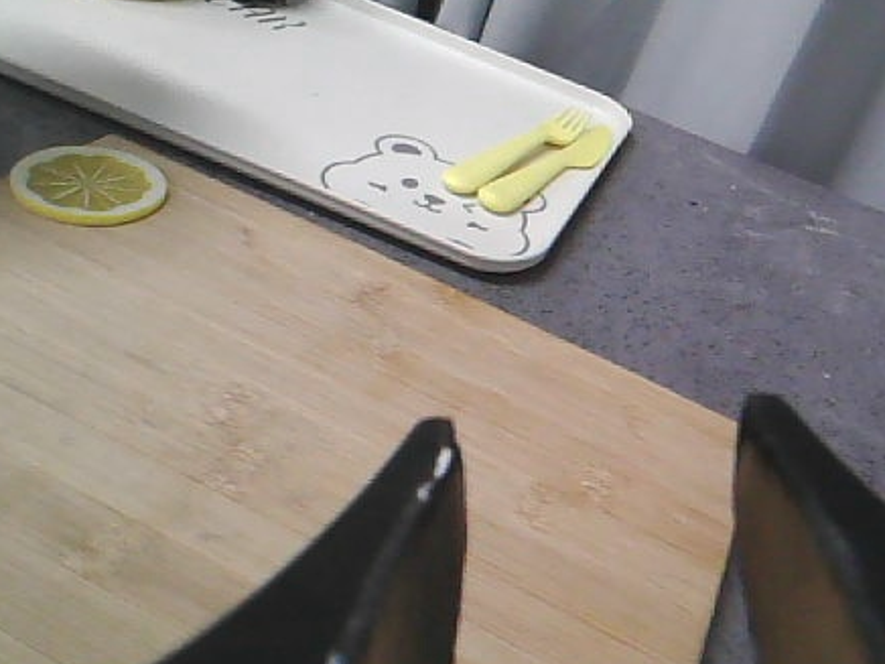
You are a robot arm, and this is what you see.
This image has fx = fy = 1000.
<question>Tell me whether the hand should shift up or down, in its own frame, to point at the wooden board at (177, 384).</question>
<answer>Down.</answer>
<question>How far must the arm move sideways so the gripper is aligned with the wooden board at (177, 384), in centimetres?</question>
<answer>14.5 centimetres to the left.</answer>
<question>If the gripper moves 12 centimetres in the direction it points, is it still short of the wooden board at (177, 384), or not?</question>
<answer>Yes.</answer>
